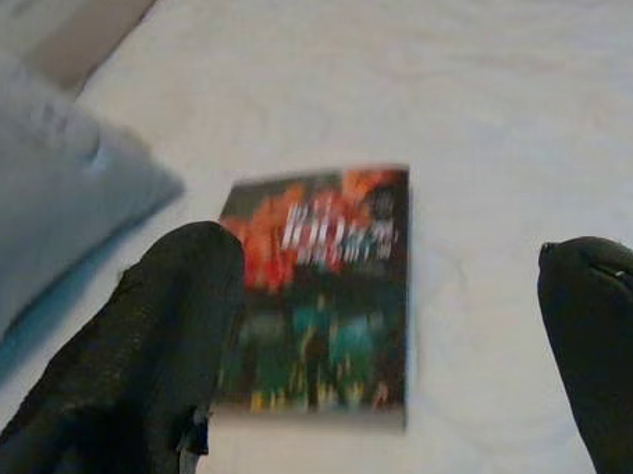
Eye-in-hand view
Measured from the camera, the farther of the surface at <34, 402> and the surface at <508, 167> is the surface at <508, 167>.
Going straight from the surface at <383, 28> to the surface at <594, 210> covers 40.9 cm.
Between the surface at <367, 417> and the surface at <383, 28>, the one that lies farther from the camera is the surface at <383, 28>.
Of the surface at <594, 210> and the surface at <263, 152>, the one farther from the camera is the surface at <263, 152>.
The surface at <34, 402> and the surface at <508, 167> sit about 40.6 cm from each other.
